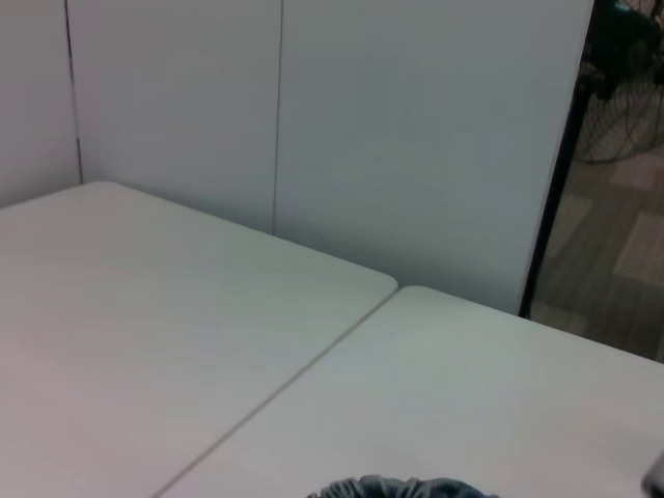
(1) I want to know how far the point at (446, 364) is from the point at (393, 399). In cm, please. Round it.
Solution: 9
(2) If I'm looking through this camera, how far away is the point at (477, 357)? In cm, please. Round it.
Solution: 70
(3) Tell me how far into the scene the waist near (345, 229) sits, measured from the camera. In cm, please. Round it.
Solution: not in frame
